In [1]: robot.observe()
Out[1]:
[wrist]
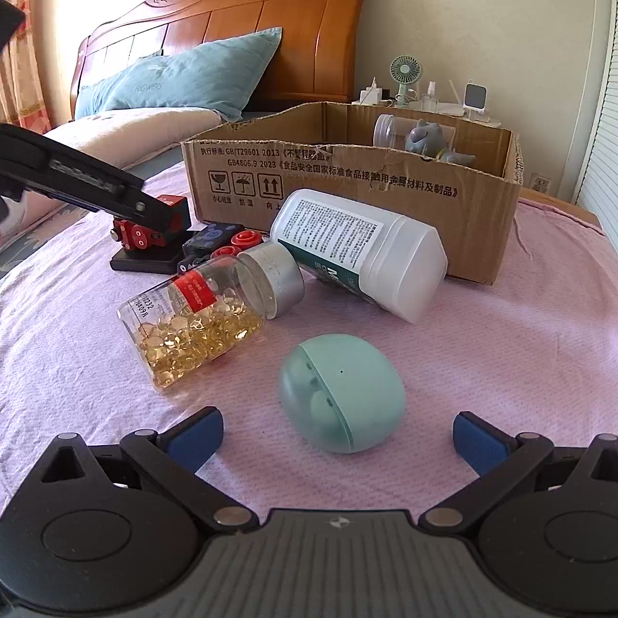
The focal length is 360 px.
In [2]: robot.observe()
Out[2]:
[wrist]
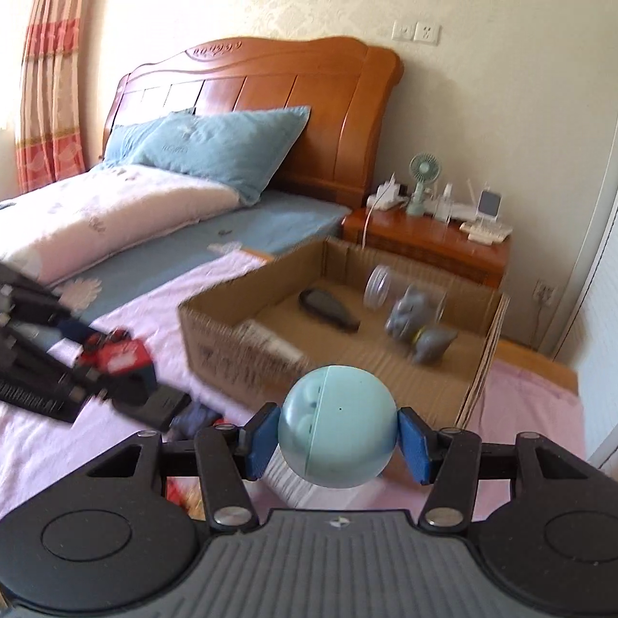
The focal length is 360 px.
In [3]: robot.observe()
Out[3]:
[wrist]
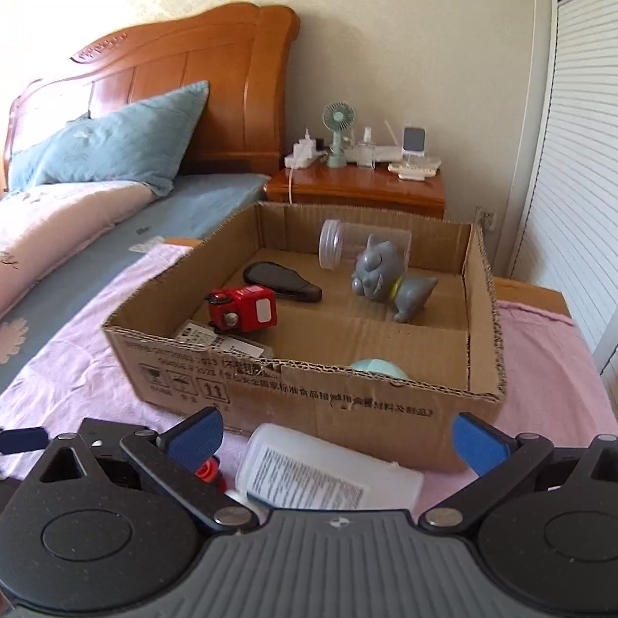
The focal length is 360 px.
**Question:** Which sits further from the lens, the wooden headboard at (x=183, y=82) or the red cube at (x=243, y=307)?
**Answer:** The wooden headboard lies farther out.

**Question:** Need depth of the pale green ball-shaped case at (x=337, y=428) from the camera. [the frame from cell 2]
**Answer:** 11.5 cm from the camera.

